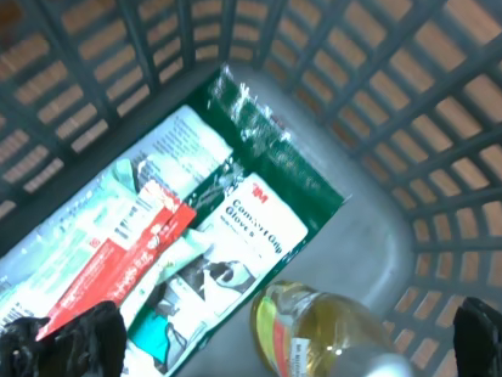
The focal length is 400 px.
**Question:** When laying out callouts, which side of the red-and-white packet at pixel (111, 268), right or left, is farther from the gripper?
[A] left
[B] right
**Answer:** [A]

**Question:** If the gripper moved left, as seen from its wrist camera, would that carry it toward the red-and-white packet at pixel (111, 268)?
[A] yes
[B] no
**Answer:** [A]

